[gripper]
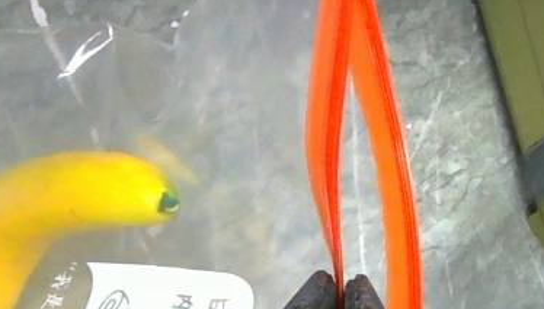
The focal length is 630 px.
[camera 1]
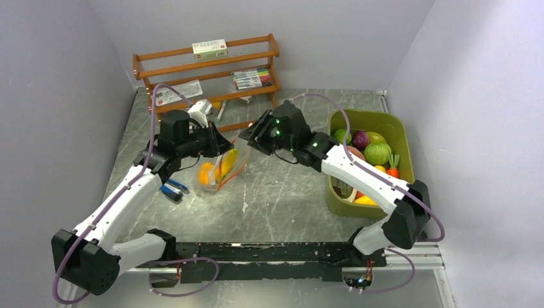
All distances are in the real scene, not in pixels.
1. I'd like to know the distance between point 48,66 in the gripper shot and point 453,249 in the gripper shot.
29.5 centimetres.
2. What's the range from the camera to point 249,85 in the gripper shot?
40.4 centimetres.
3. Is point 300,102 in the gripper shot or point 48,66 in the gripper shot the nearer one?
Point 48,66 in the gripper shot.
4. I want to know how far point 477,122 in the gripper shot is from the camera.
49.1 centimetres.
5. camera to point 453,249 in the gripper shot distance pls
45.6 centimetres.
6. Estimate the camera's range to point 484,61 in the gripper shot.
50.6 centimetres.
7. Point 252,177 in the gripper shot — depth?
39.3 centimetres.
